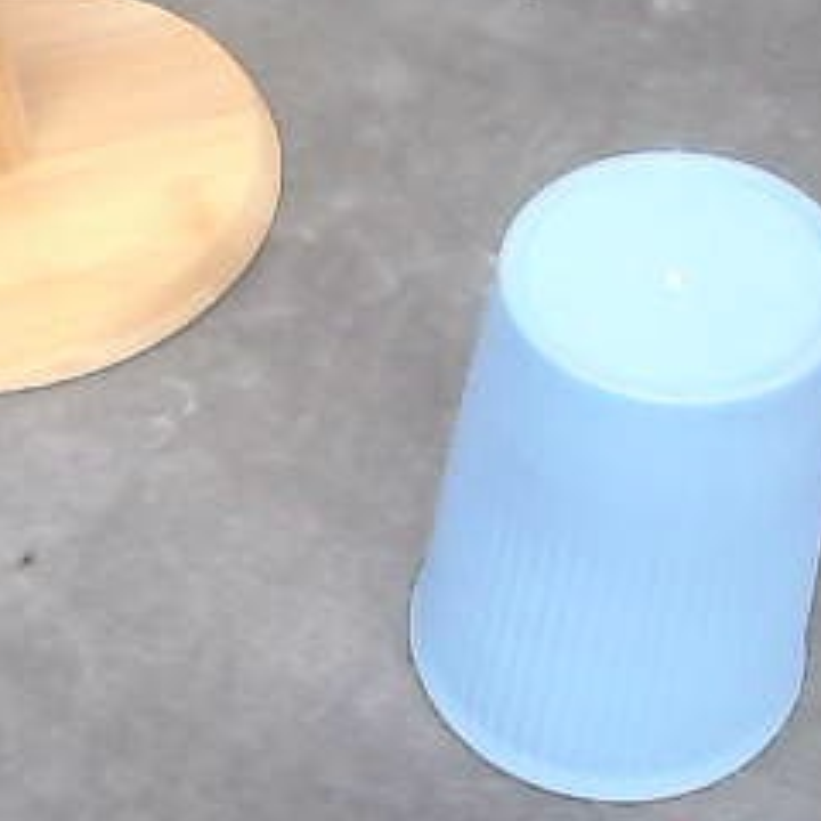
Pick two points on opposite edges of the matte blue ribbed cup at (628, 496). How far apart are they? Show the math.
Actual size: about 12.5 cm
Edges: (584, 794), (681, 151)
Size in pixels = sqrt((681 - 584)^2 + (794 - 151)^2) = 650 px
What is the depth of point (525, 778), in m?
0.315
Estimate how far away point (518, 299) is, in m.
0.249
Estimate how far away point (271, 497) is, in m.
0.361
